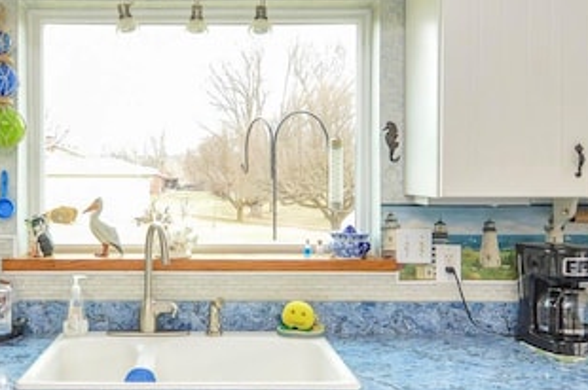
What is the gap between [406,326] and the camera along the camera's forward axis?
2.34 meters

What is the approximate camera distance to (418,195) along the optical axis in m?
2.27

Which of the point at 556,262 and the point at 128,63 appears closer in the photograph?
the point at 556,262

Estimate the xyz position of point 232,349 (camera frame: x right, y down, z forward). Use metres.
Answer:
(-0.18, 0.46, 2.18)

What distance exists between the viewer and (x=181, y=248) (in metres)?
2.36

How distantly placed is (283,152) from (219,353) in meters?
0.72

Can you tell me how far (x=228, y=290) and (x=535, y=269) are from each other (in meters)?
0.91

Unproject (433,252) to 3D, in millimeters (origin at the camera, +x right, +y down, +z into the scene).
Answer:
(431, 184, 2373)

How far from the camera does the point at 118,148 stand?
97.2 inches

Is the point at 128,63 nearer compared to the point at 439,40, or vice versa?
the point at 439,40

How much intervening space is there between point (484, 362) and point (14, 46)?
1.68 metres

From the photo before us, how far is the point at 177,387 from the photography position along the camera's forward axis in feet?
5.43

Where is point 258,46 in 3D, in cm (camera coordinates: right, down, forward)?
(-12, -49, 251)

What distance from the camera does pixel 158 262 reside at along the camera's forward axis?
2.29 metres

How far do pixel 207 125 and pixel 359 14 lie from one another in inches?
23.9

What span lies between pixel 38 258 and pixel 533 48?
61.1 inches

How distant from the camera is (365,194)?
2499 mm

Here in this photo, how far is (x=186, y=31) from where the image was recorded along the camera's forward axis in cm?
248

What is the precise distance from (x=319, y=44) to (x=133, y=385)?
4.45ft

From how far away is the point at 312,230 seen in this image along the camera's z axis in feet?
8.25
